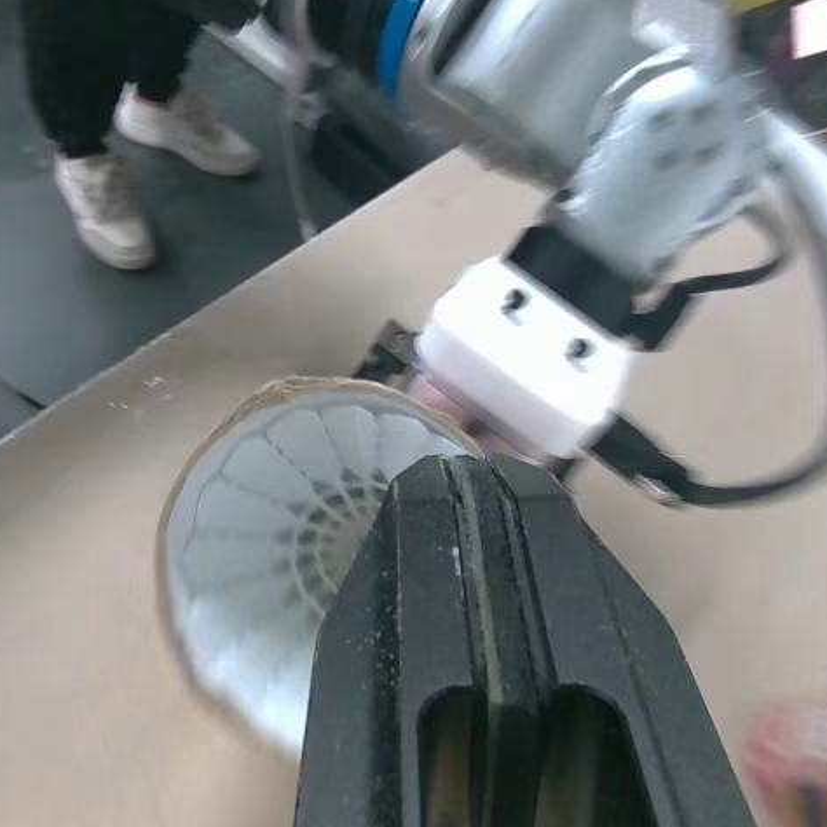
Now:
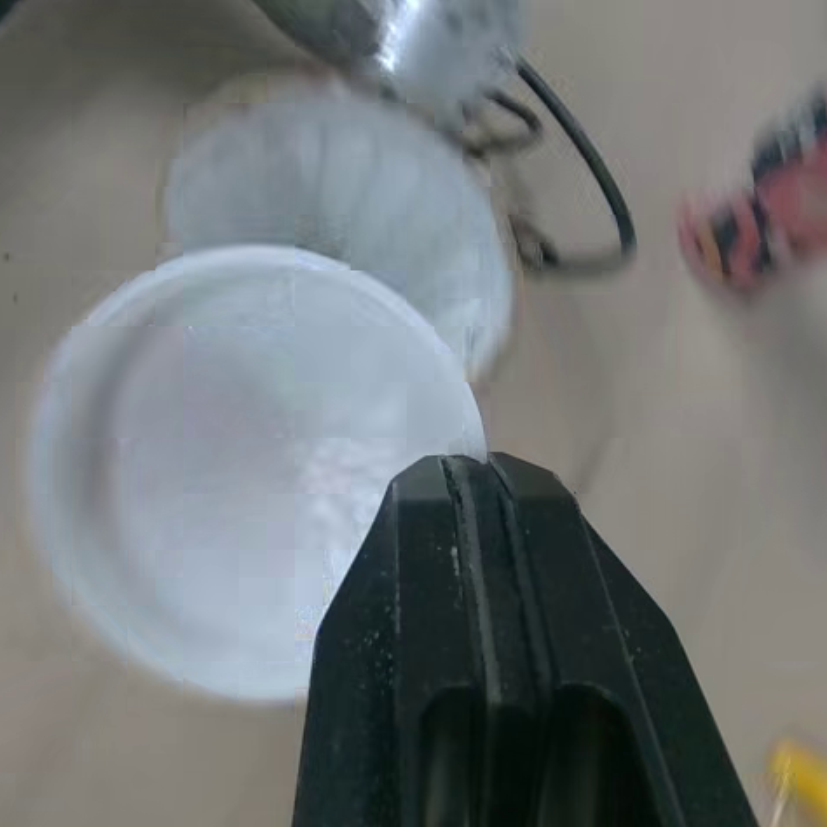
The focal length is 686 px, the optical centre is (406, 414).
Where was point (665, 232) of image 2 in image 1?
hidden
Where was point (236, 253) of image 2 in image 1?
moved
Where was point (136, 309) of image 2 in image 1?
moved
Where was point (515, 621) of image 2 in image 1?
on the gripper
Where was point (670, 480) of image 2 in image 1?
out of view
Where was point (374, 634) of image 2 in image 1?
on the gripper
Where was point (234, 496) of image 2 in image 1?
out of view
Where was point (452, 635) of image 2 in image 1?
on the gripper
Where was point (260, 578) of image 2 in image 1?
out of view
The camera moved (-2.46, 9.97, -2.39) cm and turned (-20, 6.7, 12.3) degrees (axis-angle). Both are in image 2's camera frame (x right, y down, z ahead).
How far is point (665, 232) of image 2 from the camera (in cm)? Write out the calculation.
In image 1: hidden, so can't triangulate
Estimated depth ≈ 34.0 cm
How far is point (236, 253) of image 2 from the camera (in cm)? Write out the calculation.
In image 1: it moved, so can't triangulate
Estimated depth ≈ 9.5 cm
